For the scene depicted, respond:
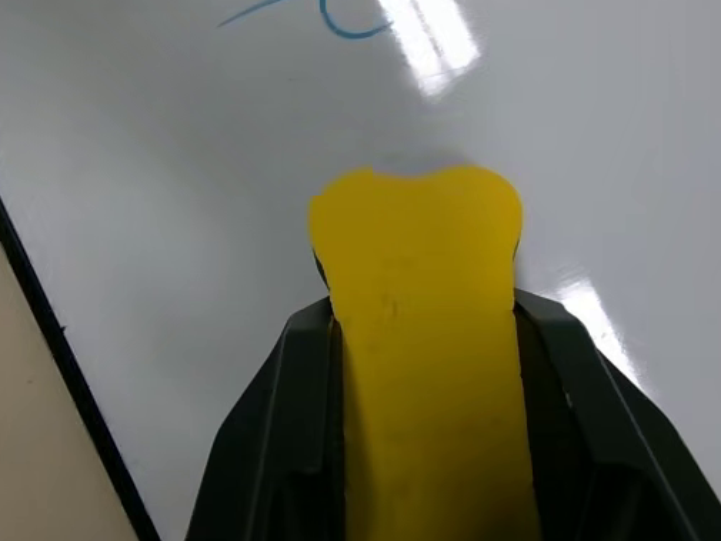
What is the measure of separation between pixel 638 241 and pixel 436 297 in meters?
0.052

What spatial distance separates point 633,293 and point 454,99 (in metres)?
0.053

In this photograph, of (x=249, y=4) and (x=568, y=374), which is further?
(x=249, y=4)

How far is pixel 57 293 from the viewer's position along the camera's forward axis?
0.123 metres

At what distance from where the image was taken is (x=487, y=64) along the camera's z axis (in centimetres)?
11.6

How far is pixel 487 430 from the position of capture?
0.255 ft

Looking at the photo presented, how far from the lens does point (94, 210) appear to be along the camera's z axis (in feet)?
0.401

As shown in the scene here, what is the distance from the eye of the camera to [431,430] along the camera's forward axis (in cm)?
7.8

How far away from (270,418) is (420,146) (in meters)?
0.071

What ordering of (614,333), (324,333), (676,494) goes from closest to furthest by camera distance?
1. (676,494)
2. (324,333)
3. (614,333)

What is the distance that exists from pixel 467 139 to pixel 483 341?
52 mm

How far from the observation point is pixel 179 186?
0.121 m

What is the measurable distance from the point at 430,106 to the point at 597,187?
0.038 metres

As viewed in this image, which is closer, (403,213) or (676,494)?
(676,494)

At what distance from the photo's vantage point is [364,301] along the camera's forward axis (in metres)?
0.084

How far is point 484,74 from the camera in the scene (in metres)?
0.117

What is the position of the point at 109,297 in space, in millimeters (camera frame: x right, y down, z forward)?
(-54, 6, 121)

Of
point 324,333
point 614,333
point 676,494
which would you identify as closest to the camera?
point 676,494

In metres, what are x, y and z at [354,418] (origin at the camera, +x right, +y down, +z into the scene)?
(-0.001, 0.021, 0.079)

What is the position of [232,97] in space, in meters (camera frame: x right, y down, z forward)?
(-0.028, -0.038, 0.122)

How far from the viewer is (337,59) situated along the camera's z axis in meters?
0.120
